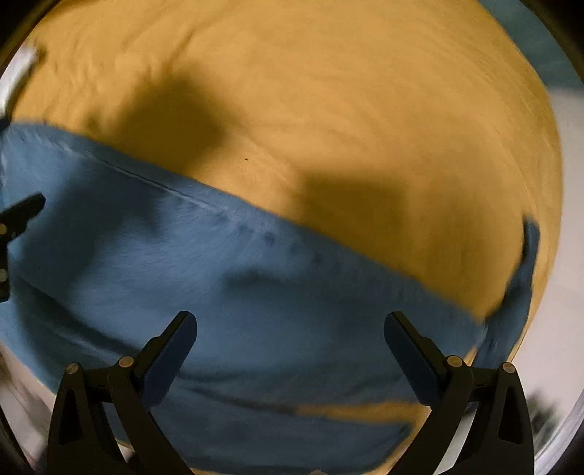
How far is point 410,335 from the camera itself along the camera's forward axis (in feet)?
0.26

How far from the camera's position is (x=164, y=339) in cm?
7.6
